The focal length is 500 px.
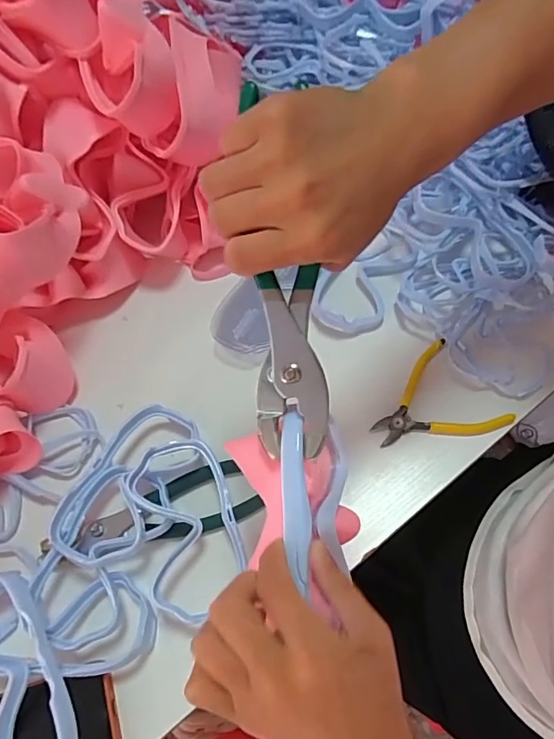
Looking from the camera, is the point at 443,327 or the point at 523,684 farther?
the point at 443,327

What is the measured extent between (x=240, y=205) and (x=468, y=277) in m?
0.341

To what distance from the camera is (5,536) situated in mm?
443

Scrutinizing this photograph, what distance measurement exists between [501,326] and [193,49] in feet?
1.296

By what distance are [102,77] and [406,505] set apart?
484 mm

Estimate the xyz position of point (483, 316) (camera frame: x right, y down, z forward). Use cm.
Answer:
(21.2, -4.8, 50.1)

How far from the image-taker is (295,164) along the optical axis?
0.252m

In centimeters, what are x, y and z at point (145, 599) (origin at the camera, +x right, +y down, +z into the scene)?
(-10.6, 19.3, 40.0)

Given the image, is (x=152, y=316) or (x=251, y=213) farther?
(x=152, y=316)

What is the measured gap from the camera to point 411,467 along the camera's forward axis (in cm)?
43.4

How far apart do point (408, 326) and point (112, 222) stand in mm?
310

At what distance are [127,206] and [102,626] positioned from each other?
1.358 feet

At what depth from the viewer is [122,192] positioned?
56.7cm

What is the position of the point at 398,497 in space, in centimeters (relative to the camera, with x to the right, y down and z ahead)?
(11.0, 11.7, 42.3)

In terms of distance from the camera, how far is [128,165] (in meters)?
0.558

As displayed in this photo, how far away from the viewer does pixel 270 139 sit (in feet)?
0.836

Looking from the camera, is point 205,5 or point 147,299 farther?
point 205,5

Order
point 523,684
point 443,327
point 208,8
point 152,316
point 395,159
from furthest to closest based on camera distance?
1. point 208,8
2. point 152,316
3. point 443,327
4. point 523,684
5. point 395,159

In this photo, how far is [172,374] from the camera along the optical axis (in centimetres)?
53.6

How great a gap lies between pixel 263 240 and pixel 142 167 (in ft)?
1.139

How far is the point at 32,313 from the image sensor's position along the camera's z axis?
1.765 feet

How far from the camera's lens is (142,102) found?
1.649 feet

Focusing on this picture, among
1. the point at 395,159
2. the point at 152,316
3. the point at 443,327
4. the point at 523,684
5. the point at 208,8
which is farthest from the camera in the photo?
the point at 208,8
